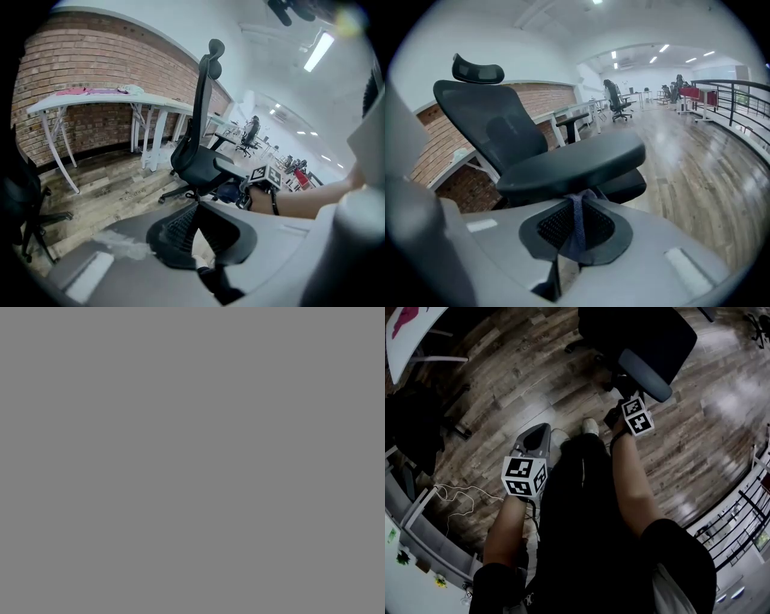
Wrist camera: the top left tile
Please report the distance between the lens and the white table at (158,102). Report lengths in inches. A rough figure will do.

20 inches

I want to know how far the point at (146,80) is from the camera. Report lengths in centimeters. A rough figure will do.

73 centimeters

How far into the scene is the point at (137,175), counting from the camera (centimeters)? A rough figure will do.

85 centimeters

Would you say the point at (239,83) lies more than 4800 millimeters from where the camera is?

No

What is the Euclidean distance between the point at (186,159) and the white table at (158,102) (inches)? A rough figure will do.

16 inches

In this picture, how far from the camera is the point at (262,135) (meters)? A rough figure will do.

4.37 meters

